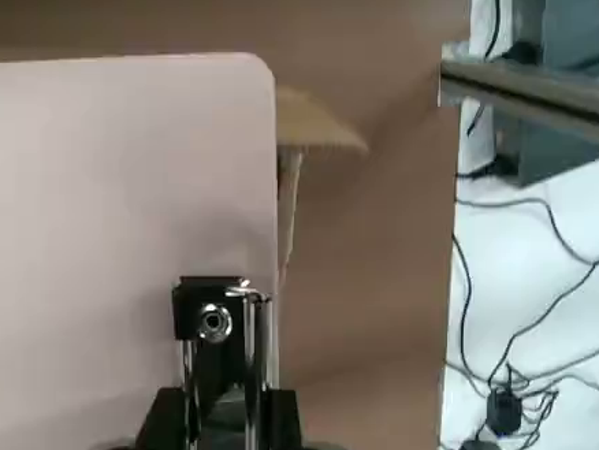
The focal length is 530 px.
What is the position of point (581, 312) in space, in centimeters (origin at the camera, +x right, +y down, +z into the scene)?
(50.4, 15.8, 98.1)

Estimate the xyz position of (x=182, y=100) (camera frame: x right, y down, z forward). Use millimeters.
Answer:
(-33, -35, 149)

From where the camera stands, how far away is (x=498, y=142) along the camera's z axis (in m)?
0.750

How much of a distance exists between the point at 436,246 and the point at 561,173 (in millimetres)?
191

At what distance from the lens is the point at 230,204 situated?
15.4 centimetres

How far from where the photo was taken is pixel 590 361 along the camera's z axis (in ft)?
3.451

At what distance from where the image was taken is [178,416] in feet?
0.434

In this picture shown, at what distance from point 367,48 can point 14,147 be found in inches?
21.53

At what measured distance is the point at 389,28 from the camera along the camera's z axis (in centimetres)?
63.7

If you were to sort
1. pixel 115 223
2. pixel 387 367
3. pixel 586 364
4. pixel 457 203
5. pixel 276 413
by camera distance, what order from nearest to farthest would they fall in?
pixel 276 413 → pixel 115 223 → pixel 457 203 → pixel 387 367 → pixel 586 364

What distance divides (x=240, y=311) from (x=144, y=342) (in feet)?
0.117

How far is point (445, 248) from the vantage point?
2.642 feet

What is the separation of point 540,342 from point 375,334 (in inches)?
13.77

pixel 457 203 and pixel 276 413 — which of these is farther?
pixel 457 203

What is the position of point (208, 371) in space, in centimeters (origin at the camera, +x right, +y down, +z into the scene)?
(-2.5, 4.1, 14.5)

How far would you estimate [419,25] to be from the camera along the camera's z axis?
2.132ft

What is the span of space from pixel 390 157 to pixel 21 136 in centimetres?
59.7

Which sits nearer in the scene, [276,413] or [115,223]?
[276,413]

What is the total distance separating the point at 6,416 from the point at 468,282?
781mm

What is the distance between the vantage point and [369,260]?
76.5cm

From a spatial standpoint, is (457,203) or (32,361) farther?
(457,203)

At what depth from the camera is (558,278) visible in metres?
0.921

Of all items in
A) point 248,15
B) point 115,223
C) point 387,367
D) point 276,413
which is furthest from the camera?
point 387,367
